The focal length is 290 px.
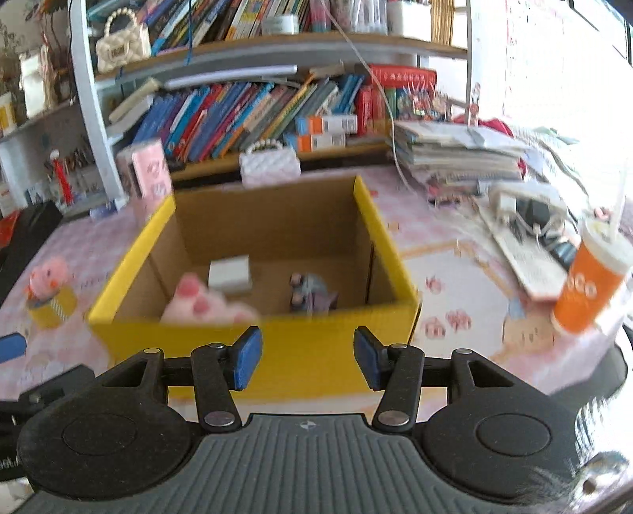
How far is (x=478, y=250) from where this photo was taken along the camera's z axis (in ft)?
1.30

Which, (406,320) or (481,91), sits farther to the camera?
(481,91)

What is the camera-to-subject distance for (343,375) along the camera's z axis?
214 millimetres

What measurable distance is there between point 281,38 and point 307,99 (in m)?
0.18

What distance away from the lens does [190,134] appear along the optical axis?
0.63m

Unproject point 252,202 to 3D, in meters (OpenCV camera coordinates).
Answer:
(-0.064, -0.072, 0.349)

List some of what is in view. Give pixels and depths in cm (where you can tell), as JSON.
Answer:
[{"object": "straw", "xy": [618, 214]}, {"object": "pink plush paw", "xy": [202, 303], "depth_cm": 24.8}, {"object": "small grey toy", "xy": [313, 295], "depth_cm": 29.5}, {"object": "white block", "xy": [230, 273], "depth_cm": 34.8}, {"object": "white quilted purse", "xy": [270, 165], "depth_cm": 58.2}, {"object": "pink plush pig", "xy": [48, 277]}]

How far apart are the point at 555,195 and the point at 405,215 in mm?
337

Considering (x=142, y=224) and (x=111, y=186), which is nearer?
(x=142, y=224)

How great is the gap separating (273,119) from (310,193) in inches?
16.37

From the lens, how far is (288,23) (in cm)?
46.6

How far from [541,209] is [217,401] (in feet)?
1.81

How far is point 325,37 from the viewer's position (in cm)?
49.7

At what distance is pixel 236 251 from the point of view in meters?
0.39

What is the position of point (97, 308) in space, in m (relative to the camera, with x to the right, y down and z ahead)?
(-0.159, 0.035, 0.185)

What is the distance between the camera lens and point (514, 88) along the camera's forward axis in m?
0.87

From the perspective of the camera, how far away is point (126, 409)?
5.3 centimetres

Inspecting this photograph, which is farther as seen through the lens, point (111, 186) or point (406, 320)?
point (111, 186)
